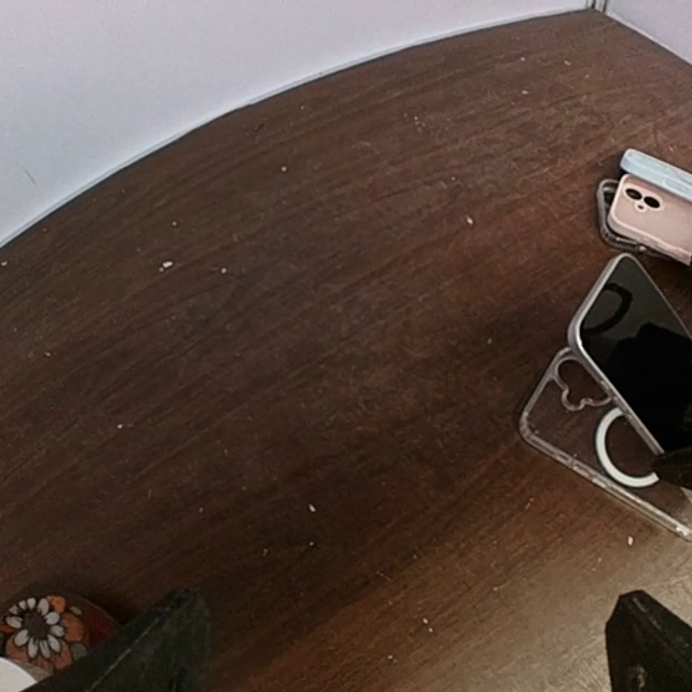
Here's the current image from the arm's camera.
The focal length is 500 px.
**If the hand sits mid-frame, which side of it, left or right, has less room to spare because of the light blue case at (638,163)?**
right

**Turning the picture 90 degrees anticlockwise into portrait, which half would hold the top phone at (635,346), the top or bottom?**
top

**Which side should I shove the pink phone at (648,214) from, right or left, so it slides out of the frame across the closer side edge?**
left

**Could a small leftward step, from the camera's view, help line the gripper up with the top phone at (635,346)?**
no

